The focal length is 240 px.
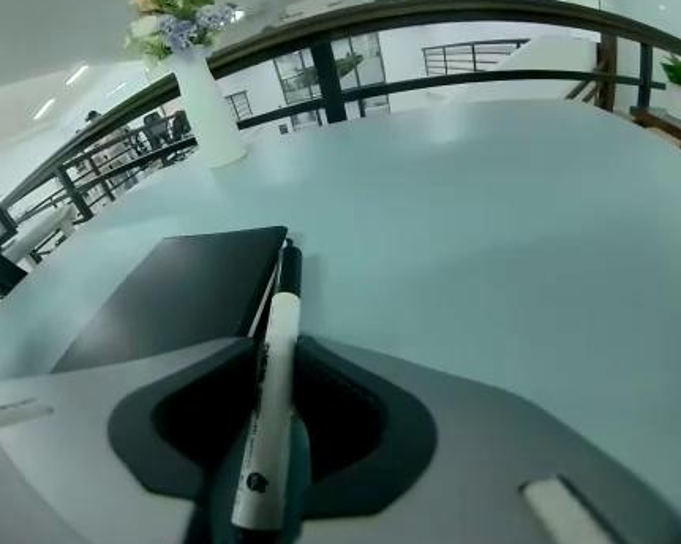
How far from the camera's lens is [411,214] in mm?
198

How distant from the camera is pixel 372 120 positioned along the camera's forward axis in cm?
44.2

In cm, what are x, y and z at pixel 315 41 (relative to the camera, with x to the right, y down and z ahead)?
(-3.2, -60.5, 46.3)

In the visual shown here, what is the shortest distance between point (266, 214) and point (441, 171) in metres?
0.192

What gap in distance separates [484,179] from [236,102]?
22.400 ft

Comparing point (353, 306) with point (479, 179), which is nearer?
point (353, 306)

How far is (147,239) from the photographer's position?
0.241m

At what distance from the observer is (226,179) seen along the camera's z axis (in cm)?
33.9

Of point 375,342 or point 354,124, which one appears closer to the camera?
point 375,342

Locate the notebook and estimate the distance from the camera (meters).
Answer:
(176, 296), 0.145 meters

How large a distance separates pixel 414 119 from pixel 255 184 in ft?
1.076

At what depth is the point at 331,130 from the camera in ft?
1.440

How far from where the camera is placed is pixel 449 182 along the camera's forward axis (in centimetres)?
22.3

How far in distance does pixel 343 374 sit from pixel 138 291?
175 millimetres

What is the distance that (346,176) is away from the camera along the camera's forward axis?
269mm

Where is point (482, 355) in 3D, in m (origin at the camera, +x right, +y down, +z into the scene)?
(0.068, 0.041, 0.113)

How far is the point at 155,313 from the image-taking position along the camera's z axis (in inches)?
5.32

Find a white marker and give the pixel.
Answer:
[267, 397]

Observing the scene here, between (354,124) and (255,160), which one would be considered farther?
(354,124)
